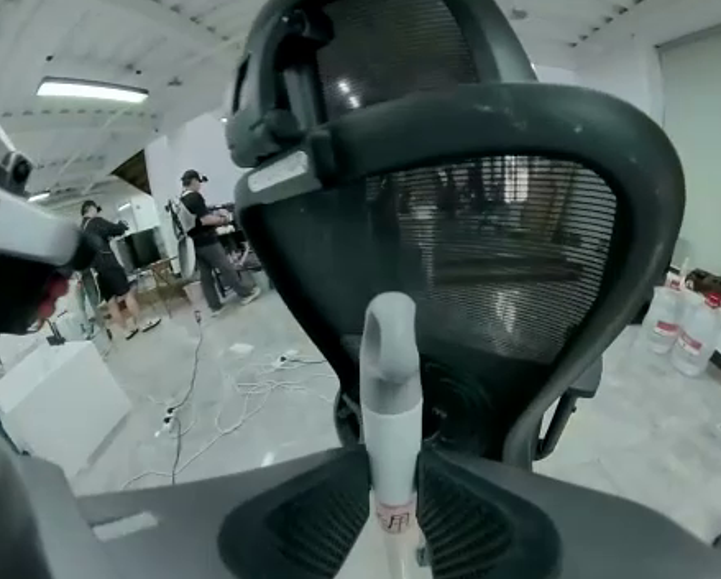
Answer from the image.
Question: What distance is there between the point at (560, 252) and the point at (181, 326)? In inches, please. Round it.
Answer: 142

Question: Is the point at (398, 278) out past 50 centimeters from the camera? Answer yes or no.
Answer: no

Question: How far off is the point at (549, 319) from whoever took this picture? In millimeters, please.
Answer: 166

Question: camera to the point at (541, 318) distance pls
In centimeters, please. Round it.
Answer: 17

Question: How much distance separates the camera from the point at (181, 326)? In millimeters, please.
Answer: 2807

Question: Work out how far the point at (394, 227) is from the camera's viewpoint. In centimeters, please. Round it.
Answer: 23

